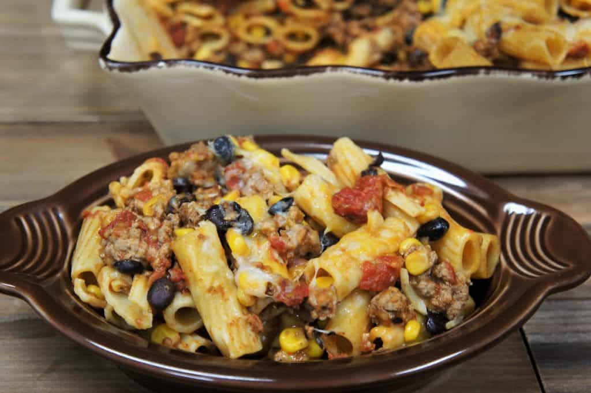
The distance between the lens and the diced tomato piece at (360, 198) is 38.0 centimetres.
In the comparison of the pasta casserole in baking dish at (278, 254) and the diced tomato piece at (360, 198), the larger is the pasta casserole in baking dish.
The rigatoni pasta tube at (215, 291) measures 1.4 centimetres across.
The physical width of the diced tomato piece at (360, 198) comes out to 1.4 centimetres.
